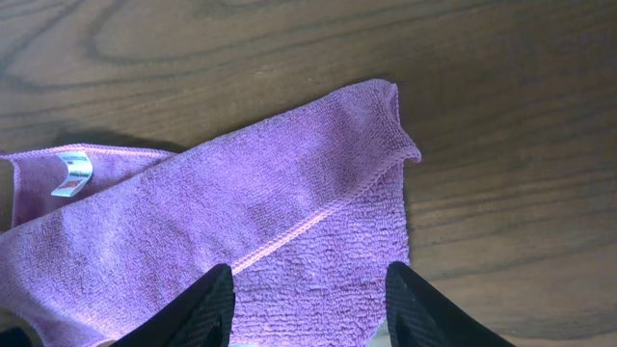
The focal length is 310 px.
Q1. left or right for the purple cloth seen at (275, 201)
Return JSON.
A1. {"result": "left"}

